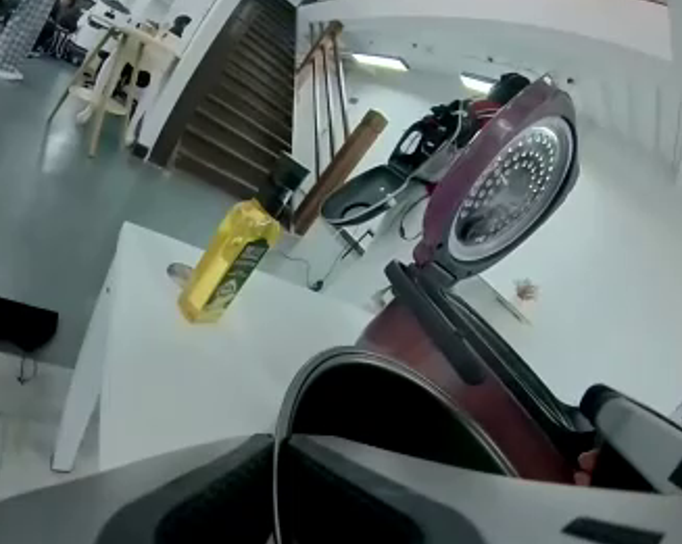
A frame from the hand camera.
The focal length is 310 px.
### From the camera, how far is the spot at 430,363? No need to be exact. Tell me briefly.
The z-distance from the camera to the spot at 430,363 is 31 cm.

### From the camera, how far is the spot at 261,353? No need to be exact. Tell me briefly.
The z-distance from the camera to the spot at 261,353 is 37 cm.

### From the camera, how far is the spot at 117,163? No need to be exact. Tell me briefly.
The z-distance from the camera to the spot at 117,163 is 159 cm.

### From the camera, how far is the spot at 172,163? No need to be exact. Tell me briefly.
The z-distance from the camera to the spot at 172,163 is 200 cm.

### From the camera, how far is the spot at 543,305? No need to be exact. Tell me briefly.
The z-distance from the camera to the spot at 543,305 is 245 cm.

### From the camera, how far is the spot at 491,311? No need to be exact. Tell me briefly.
The z-distance from the camera to the spot at 491,311 is 240 cm.

